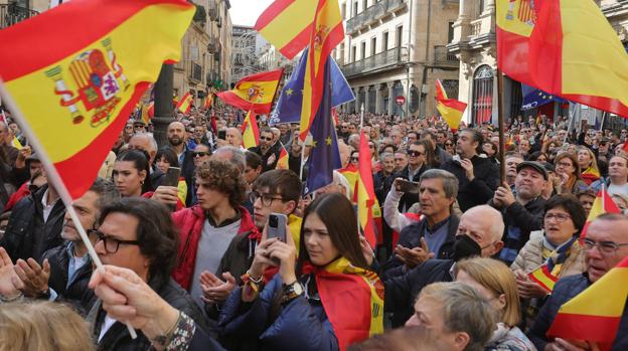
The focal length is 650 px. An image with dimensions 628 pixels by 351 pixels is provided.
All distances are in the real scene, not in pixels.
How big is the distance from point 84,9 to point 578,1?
3668mm

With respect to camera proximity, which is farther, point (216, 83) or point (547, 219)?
point (216, 83)

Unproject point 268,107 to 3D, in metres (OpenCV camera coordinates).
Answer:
(-0.74, -1.11, 10.52)

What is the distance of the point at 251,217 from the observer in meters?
3.85

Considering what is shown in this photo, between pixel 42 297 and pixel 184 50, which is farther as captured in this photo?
pixel 184 50

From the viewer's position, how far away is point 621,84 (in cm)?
455

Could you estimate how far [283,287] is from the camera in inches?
103

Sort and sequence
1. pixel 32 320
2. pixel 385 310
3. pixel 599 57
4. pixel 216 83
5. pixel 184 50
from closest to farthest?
pixel 32 320, pixel 385 310, pixel 599 57, pixel 184 50, pixel 216 83

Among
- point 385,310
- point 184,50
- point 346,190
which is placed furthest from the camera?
point 184,50

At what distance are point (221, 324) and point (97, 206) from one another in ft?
3.87

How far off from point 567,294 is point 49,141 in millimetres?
2312

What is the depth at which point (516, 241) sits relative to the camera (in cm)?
485

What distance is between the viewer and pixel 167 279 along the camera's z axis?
8.55ft

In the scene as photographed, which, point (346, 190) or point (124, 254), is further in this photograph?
point (346, 190)

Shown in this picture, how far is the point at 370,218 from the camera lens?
4.78m

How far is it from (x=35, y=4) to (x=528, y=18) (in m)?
19.2

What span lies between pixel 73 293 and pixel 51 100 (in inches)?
48.8

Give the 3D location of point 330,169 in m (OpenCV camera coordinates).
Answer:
(0.12, -0.04, 4.61)

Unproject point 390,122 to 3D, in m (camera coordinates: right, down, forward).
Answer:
(2.79, -1.94, 23.47)

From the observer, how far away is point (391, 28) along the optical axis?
135ft

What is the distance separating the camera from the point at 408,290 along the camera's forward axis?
3604mm

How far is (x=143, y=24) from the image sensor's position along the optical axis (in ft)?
8.05

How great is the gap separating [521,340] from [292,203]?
1601mm
